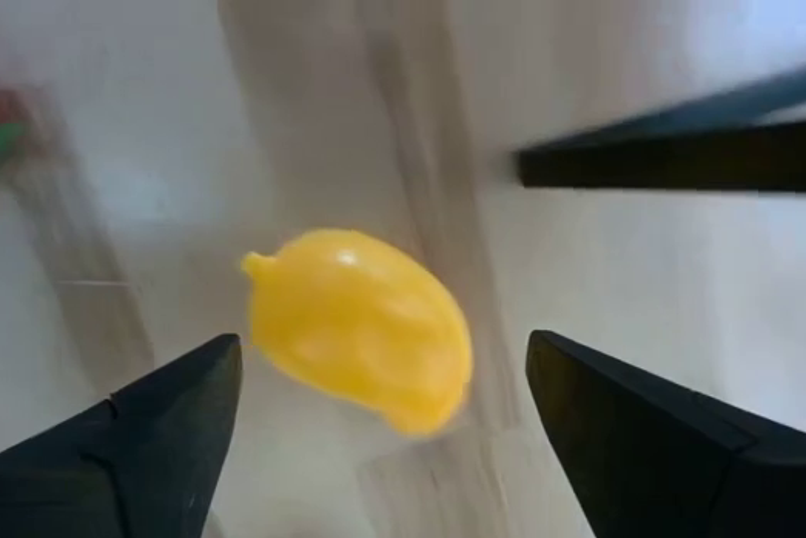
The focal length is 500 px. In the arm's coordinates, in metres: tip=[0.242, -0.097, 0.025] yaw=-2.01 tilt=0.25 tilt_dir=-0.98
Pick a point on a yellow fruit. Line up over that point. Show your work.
Yellow fruit: pixel (359, 347)
Where the gripper would land: (388, 348)
Gap right in the image ~ -0.006 m
Gap up in the image ~ 0.001 m
Image right, in the arm's axes = (cos(yaw), sin(yaw)) = (cos(-2.01), sin(-2.01)) = (-0.425, -0.905)
Image up, in the arm's axes = (-sin(yaw), cos(yaw)) = (0.905, -0.425)
Move = gap right * image right + gap up * image up = -0.006 * (-0.425, -0.905) + 0.001 * (0.905, -0.425) = (0.003, 0.005) m
Target = tip + move = (0.242, -0.097) + (0.003, 0.005) = (0.245, -0.092) m
Length of the move = sqrt(0.003**2 + 0.005**2) = 0.006 m
Already lined up (within 0.02 m)? 0.006 < 0.02, so yes
